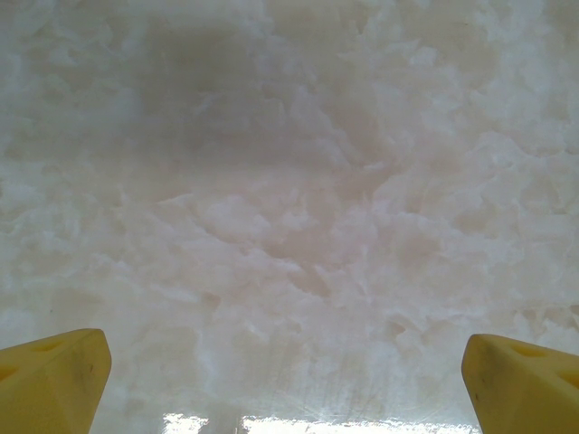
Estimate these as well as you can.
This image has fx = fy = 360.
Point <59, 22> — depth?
roughly 21.9 cm
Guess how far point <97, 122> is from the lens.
roughly 21.7 cm
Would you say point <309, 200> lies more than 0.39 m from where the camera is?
no
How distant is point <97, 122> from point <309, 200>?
roughly 14.0 cm
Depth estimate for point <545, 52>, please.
roughly 25.3 cm
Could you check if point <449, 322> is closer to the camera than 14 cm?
no
